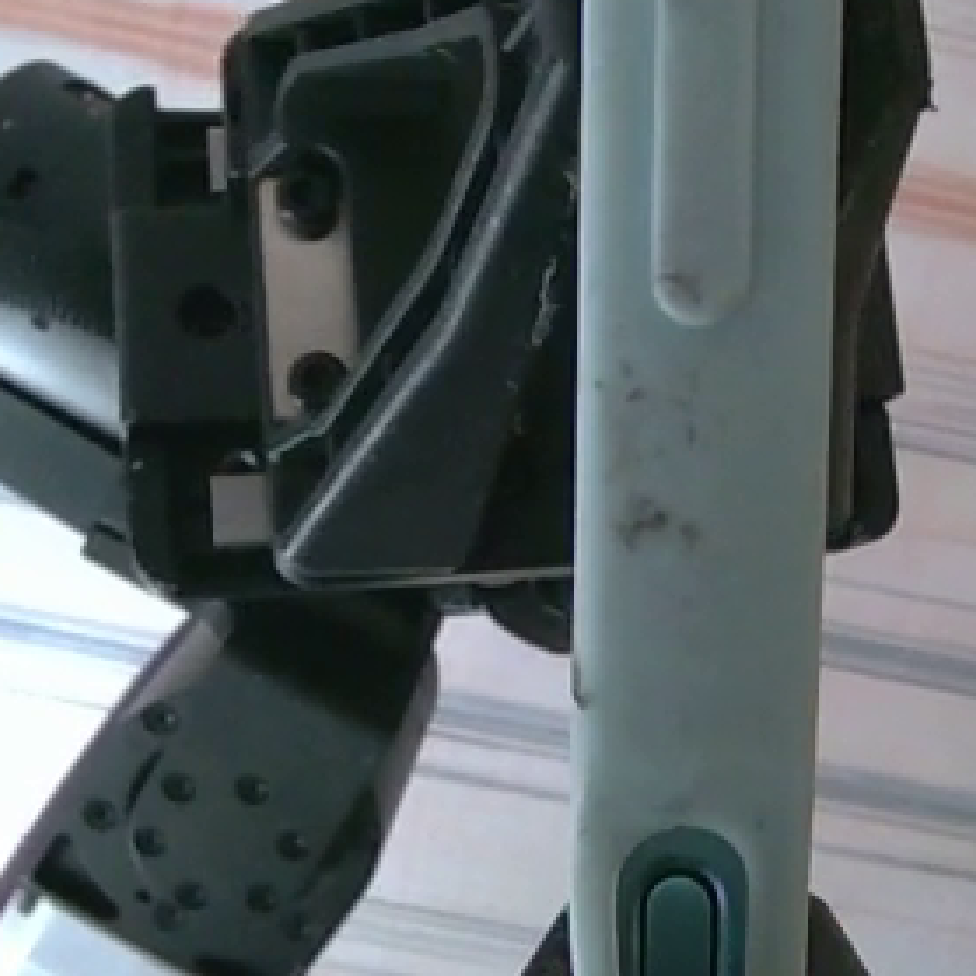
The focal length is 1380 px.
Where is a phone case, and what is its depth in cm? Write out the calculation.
Pixel: (687, 372)
Edges: (579, 503), (827, 509)
Apparent span = √((827 - 579)² + (509 - 503)²) = 248 px
Real span ≈ 1.2 cm
Distance = focal length × real span / apparent span = 1380 × 1.2 / 248 = 6.7 cm
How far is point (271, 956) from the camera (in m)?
0.28
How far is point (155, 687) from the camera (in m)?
0.28
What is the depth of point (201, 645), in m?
0.28
